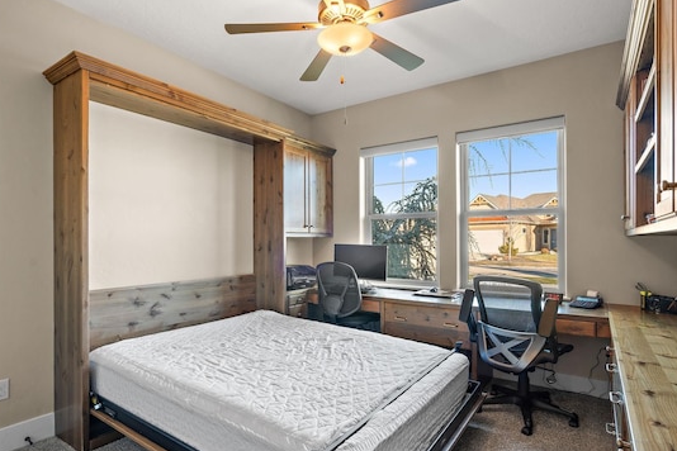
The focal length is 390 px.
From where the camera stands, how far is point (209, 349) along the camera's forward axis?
7.92ft

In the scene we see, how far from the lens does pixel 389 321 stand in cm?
338

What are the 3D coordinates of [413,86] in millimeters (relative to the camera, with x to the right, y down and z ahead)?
(741, -1352, 3828)

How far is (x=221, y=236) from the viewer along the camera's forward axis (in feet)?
11.8

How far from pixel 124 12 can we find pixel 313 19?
49.7 inches

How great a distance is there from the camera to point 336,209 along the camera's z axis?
4455 mm

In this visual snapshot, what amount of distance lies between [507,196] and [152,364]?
3.11 meters

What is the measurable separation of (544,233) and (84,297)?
348 centimetres

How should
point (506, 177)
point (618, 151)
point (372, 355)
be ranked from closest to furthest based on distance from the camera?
1. point (372, 355)
2. point (618, 151)
3. point (506, 177)

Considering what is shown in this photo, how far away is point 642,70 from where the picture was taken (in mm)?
2161

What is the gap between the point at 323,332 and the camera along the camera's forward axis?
9.23 feet

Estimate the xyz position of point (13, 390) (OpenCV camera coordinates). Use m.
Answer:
(-1.94, 0.99, 2.32)

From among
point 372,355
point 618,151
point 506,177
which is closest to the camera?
point 372,355

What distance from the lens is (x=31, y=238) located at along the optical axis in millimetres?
2418

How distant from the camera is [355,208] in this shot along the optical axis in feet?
14.2

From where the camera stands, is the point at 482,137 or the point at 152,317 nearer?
the point at 152,317

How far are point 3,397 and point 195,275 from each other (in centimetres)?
143

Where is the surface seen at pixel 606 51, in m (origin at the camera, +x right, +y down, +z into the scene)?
(2.07, -1.34, 3.00)

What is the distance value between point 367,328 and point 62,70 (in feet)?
9.65

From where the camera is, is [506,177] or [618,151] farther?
[506,177]

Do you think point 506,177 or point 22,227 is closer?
point 22,227

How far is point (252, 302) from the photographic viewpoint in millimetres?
3788

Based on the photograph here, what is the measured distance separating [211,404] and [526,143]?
323cm
